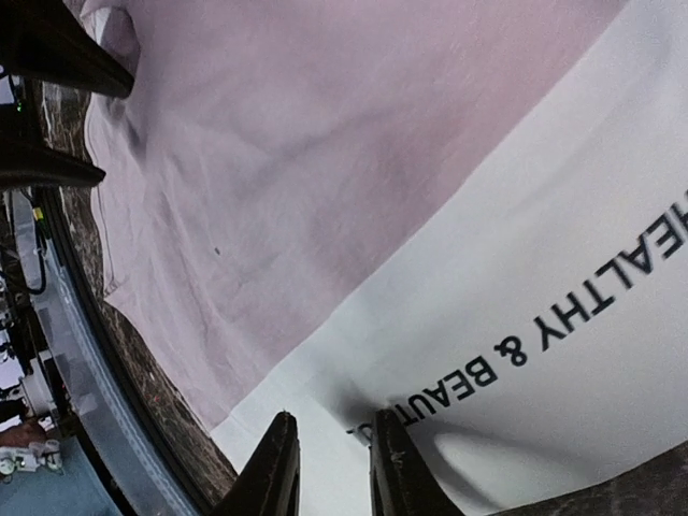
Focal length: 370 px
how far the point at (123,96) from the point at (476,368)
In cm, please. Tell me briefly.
About 17.2 cm, straight-line.
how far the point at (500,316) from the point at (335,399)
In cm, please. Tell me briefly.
About 5.5 cm, straight-line.
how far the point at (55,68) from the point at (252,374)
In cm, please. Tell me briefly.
About 15.8 cm, straight-line.
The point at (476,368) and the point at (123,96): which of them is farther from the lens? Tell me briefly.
The point at (123,96), I'd say.
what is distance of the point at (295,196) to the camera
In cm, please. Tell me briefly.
Maybe 9.3 cm.
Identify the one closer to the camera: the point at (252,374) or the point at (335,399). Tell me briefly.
Looks like the point at (335,399).
